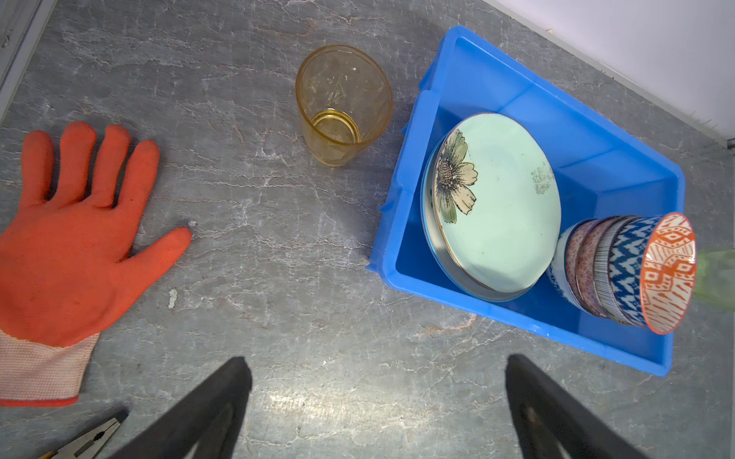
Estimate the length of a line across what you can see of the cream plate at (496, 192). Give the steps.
Physical size ~ 19.8 cm
Edge pixels: (469, 117), (524, 288)
Apparent size = sqrt((524 - 469)**2 + (288 - 117)**2) = 180 px
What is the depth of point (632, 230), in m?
0.262
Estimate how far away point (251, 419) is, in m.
0.257
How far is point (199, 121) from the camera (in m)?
0.268
